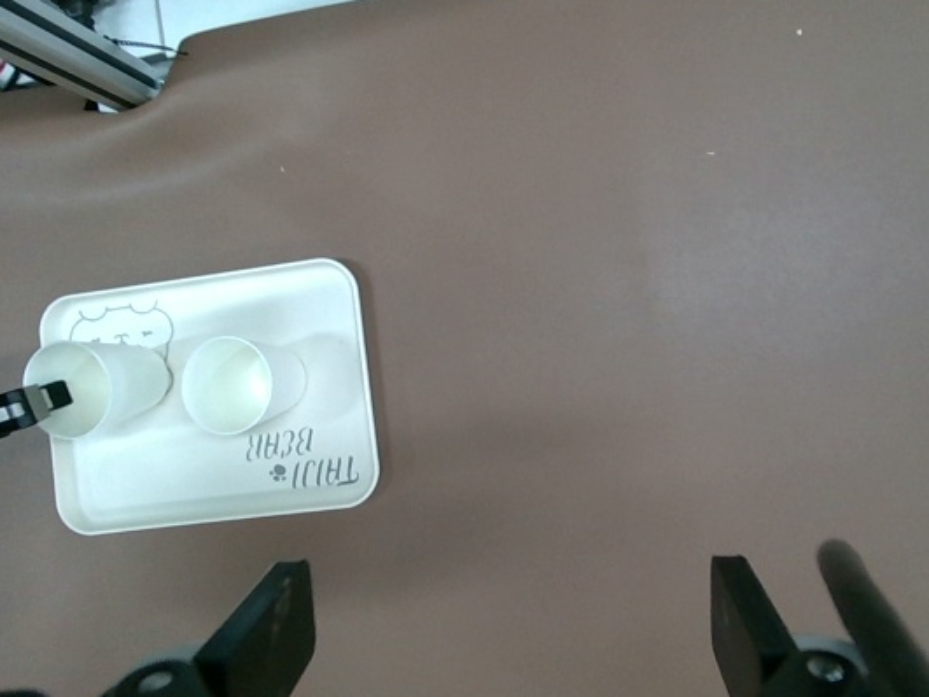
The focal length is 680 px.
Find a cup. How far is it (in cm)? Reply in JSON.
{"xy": [238, 380], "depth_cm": 59.4}
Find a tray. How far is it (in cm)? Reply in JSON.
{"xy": [153, 471], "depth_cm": 61.7}
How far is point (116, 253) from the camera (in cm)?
62.8
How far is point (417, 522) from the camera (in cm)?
59.4
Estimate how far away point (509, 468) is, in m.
0.587
